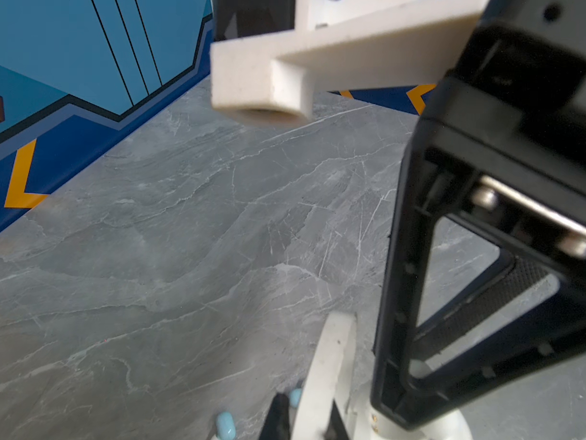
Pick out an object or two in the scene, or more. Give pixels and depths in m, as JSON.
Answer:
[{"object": "lid", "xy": [328, 359], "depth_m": 0.088}]

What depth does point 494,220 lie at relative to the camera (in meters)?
0.075

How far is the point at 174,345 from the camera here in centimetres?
31.4

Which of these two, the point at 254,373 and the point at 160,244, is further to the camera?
the point at 160,244

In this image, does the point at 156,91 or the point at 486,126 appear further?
the point at 156,91

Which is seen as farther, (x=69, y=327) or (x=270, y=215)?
(x=270, y=215)

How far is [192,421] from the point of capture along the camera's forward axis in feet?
0.893

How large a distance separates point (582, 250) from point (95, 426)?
0.342 meters

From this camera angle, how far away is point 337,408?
0.265 feet

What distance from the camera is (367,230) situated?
404 millimetres

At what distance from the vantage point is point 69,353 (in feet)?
1.018

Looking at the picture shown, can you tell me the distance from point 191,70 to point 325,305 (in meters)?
0.542

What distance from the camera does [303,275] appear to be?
36.4cm

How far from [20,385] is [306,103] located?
355 mm

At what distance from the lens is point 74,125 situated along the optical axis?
48.2 centimetres

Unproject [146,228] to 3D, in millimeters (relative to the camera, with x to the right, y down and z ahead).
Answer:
(-181, 11, 408)

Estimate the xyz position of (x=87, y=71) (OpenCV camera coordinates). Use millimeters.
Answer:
(-295, -198, 479)

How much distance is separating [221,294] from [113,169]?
0.885 ft
